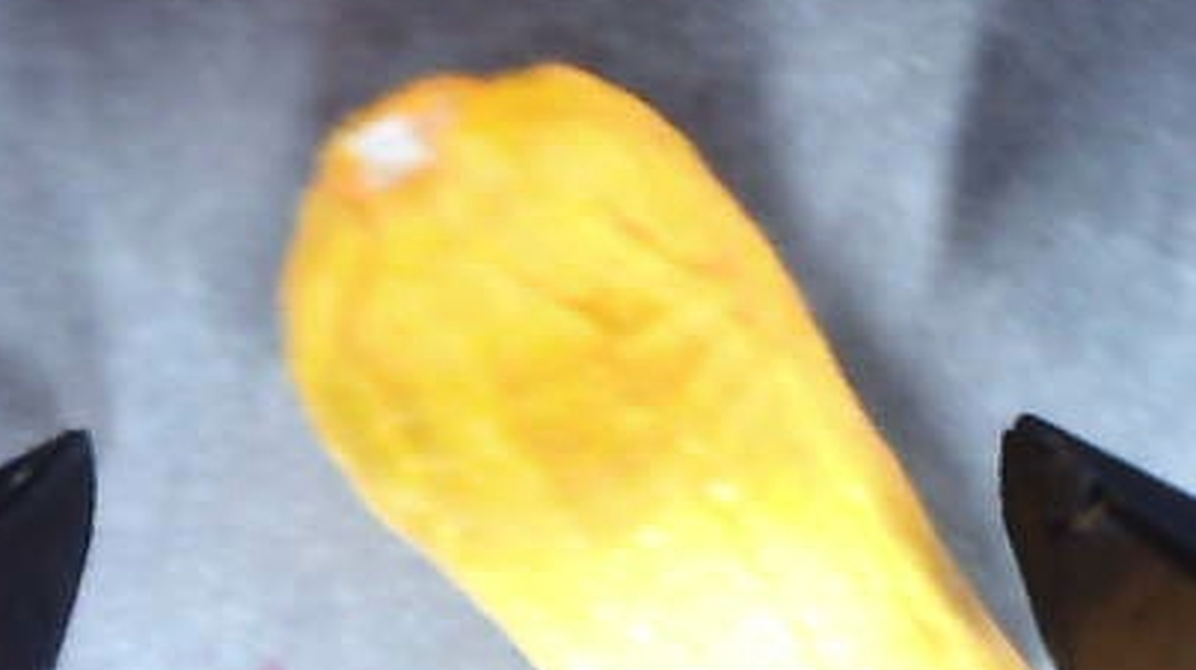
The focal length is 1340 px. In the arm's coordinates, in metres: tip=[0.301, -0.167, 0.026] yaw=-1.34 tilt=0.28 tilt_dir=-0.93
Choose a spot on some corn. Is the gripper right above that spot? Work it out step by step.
Corn: pixel (651, 487)
Where the gripper would land: (552, 467)
Gap right in the image ≈ 0.001 m
Gap up in the image ≈ 0.011 m
Image right, in the arm's axes = (cos(yaw), sin(yaw)) = (cos(-1.34), sin(-1.34)) = (0.229, -0.973)
Image up, in the arm's axes = (-sin(yaw), cos(yaw)) = (0.973, 0.229)
Move = gap right × image right + gap up × image up = 0.001 × (0.229, -0.973) + 0.011 × (0.973, 0.229) = (0.011, 0.002) m
New position = tip + move = (0.301, -0.167) + (0.011, 0.002) = (0.312, -0.165) m
Distance to move = √(0.011² + 0.002²) = 0.011 m
Lined up (within 0.02 m)? 0.011 < 0.02, so yes
